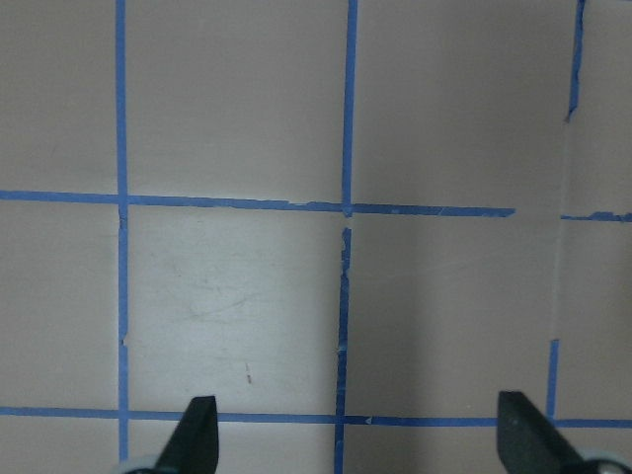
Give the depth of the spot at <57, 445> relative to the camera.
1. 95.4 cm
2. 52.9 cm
2. 52.9 cm
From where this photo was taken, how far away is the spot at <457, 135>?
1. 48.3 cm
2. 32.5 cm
1. 48.3 cm
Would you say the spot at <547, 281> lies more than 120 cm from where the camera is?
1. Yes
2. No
2. No
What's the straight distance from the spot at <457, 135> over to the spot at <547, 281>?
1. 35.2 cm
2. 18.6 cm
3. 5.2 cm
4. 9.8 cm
2. 18.6 cm
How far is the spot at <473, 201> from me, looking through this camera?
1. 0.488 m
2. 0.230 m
1. 0.488 m
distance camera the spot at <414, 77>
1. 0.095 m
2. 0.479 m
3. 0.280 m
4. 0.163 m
2. 0.479 m
